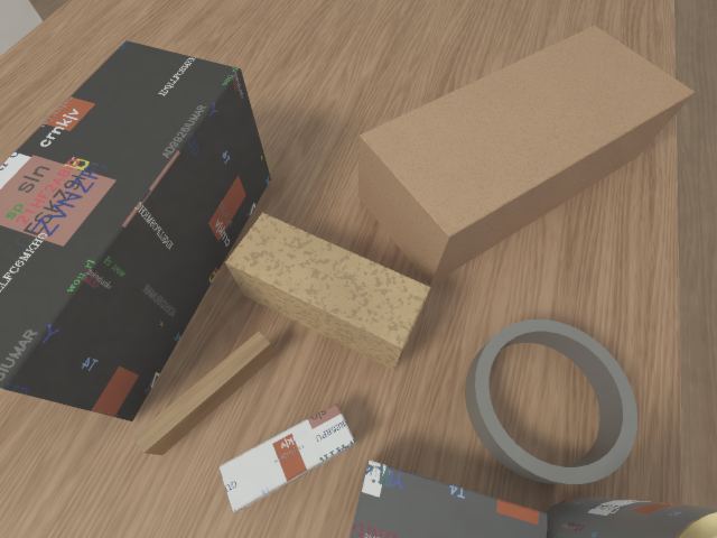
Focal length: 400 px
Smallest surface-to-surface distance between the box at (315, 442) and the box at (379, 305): 3.8 cm
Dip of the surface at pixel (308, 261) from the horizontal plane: 0°
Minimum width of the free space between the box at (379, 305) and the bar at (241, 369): 2.2 cm
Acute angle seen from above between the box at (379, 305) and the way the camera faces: 65°
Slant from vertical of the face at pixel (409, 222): 0°
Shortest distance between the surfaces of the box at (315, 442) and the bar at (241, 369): 3.3 cm
